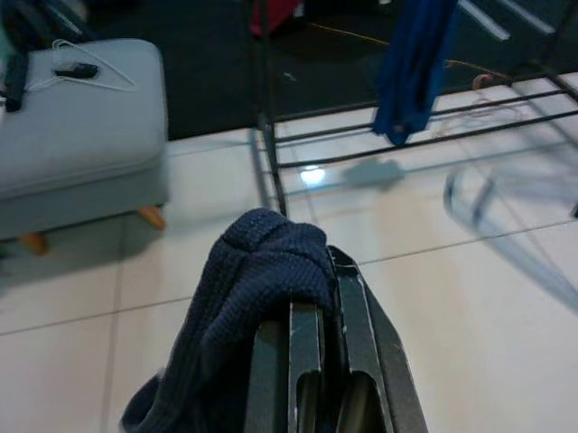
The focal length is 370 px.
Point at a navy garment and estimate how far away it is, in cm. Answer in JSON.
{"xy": [412, 71], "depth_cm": 85.5}
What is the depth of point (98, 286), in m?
0.97
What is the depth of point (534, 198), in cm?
109.4
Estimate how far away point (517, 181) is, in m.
1.14
